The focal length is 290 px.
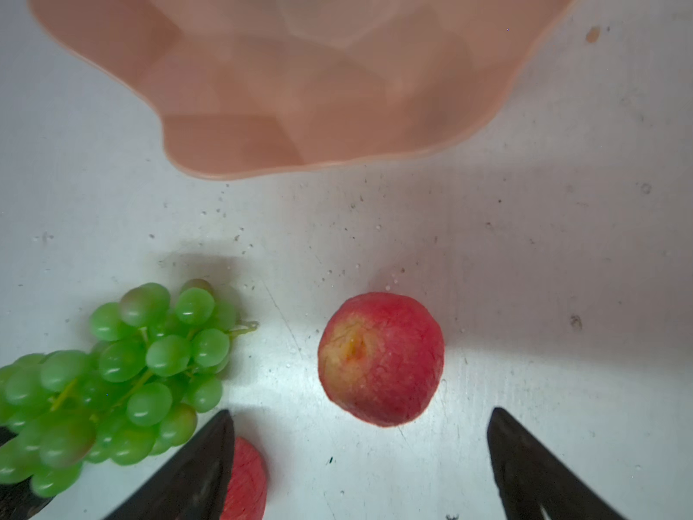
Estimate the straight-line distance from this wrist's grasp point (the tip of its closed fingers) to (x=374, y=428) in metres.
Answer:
0.088

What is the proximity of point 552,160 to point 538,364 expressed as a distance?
10.0 centimetres

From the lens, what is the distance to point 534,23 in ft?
0.333

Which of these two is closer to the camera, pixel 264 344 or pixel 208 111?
pixel 208 111

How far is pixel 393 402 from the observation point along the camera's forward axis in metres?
0.114

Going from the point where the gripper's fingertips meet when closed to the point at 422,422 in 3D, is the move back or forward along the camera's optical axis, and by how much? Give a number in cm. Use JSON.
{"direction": "forward", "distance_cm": 7.0}

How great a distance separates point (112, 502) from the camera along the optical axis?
212 millimetres

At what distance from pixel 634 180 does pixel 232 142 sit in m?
0.192

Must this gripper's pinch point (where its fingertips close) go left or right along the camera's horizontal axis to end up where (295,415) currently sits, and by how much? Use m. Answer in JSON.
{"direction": "left", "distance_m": 0.034}

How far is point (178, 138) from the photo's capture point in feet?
0.405

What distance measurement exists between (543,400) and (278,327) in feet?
0.500

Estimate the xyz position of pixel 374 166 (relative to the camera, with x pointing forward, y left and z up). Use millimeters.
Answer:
(164, -16, 50)

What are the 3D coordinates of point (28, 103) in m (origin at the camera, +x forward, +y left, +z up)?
(0.213, 0.223, 0.103)

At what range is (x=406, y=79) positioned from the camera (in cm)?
13.7

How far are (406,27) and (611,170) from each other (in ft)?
0.407

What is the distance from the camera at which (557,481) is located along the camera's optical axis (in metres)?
0.062

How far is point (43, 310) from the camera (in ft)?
0.713

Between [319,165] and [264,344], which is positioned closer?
[319,165]

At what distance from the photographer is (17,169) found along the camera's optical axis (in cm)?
21.8

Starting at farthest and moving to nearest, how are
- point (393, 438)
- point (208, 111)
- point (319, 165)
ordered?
point (393, 438), point (208, 111), point (319, 165)

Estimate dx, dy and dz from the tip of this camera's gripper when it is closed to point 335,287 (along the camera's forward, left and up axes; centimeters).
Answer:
(7.8, 1.0, 3.5)

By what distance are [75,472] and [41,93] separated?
0.230 m

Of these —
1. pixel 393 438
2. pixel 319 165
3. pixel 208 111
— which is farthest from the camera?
pixel 393 438

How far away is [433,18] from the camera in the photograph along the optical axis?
13.9 centimetres

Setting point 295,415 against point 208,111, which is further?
point 295,415

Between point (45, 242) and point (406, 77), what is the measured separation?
26.3cm

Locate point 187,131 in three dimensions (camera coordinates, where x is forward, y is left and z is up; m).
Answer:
(0.128, 0.068, 0.052)
